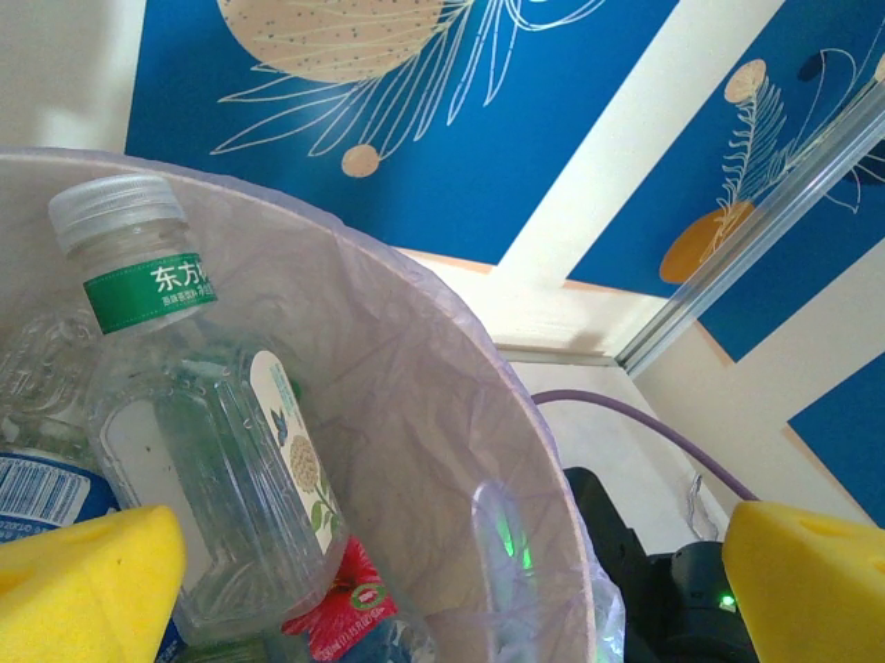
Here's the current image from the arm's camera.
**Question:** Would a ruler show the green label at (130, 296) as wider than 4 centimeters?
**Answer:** No.

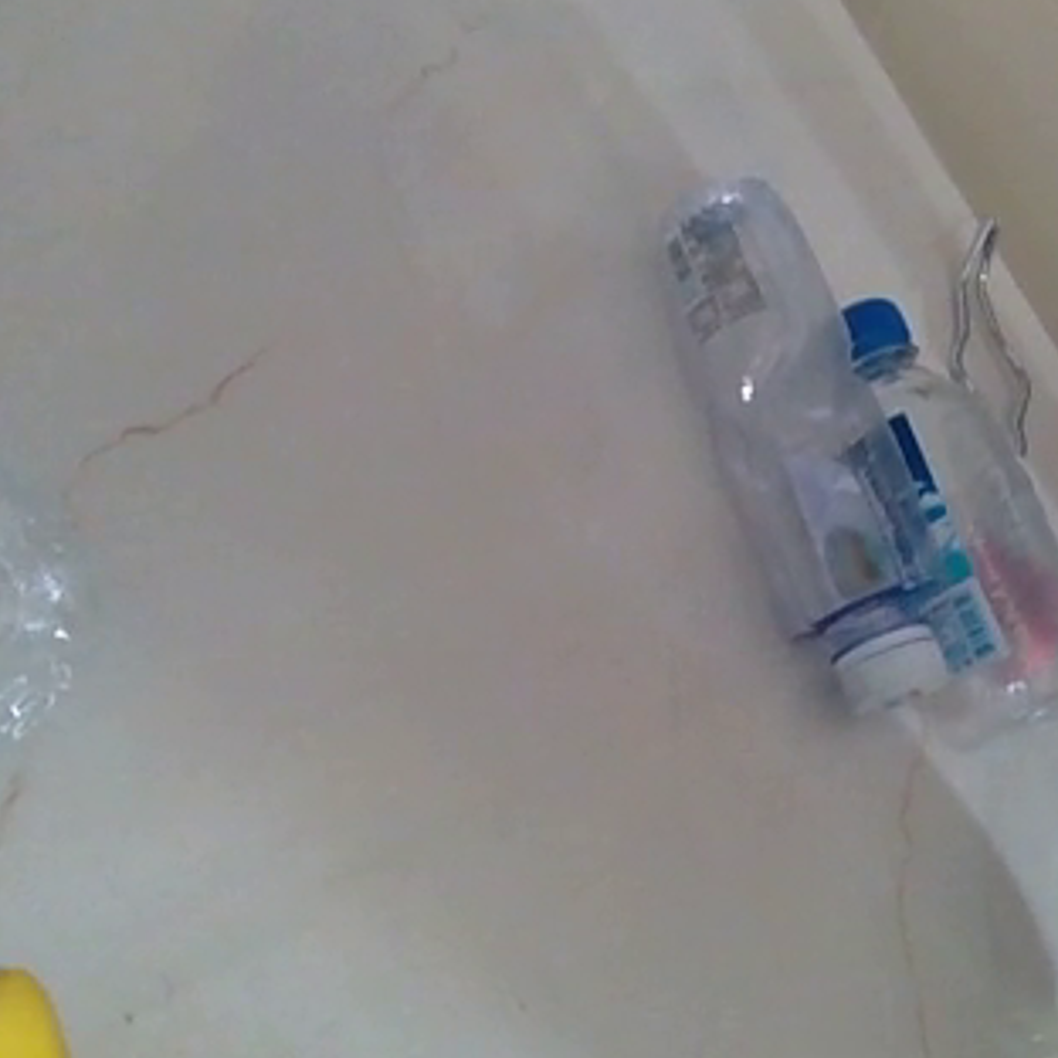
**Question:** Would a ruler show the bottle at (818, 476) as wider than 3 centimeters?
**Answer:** Yes.

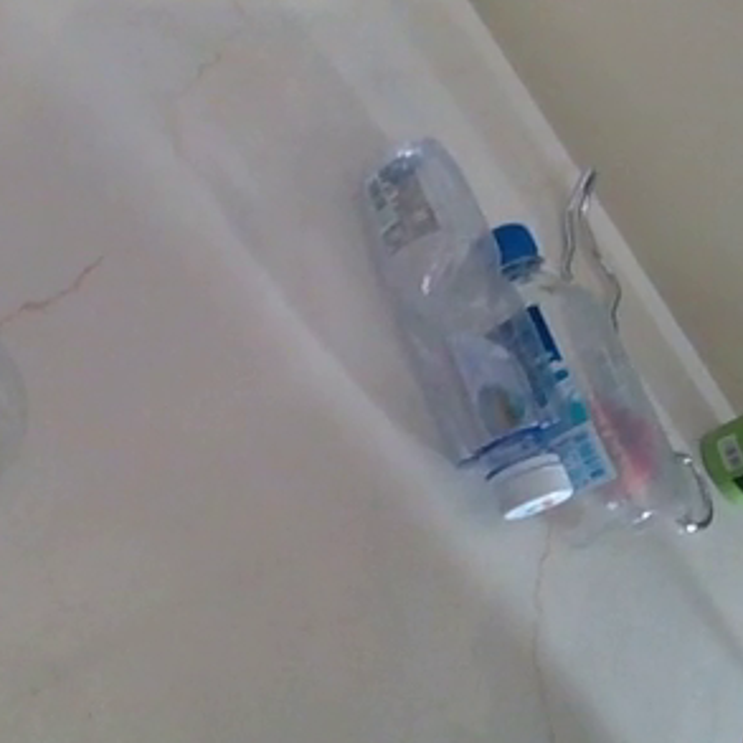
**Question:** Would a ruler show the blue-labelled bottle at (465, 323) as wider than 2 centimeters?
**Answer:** Yes.

